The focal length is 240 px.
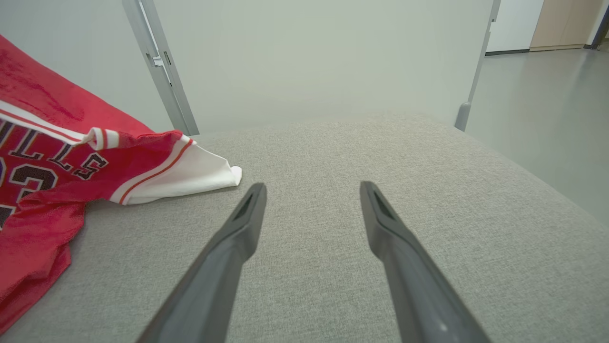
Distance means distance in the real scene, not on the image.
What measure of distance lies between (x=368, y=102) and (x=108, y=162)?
0.744 meters

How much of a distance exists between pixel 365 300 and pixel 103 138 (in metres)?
0.277

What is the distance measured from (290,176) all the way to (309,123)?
0.623ft

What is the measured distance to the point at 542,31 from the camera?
2.827 meters

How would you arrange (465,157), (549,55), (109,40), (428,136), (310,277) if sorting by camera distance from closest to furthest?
1. (310,277)
2. (465,157)
3. (428,136)
4. (109,40)
5. (549,55)

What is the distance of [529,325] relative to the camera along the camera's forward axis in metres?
0.166

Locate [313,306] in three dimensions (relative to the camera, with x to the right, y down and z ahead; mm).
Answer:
(7, 107, 184)

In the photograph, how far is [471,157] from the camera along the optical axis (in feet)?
1.099

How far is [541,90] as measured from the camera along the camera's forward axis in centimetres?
208.2

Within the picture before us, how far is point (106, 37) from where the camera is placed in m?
0.607

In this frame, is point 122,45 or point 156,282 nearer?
point 156,282

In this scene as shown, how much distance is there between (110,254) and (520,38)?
437.3 centimetres

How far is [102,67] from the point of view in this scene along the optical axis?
2.113 feet

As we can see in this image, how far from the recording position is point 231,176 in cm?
29.3

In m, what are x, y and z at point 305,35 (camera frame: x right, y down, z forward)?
(0.003, -0.392, 0.670)

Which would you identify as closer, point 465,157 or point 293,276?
point 293,276

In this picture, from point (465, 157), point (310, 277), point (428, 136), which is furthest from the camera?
point (428, 136)

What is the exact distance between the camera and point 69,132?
0.221m

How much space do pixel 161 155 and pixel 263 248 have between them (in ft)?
0.503

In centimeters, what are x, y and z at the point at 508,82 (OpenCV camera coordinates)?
(210.2, -91.4, 234.6)

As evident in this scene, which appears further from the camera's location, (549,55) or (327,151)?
(549,55)

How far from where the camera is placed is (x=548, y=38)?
287.7cm

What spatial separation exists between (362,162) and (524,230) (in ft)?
0.613
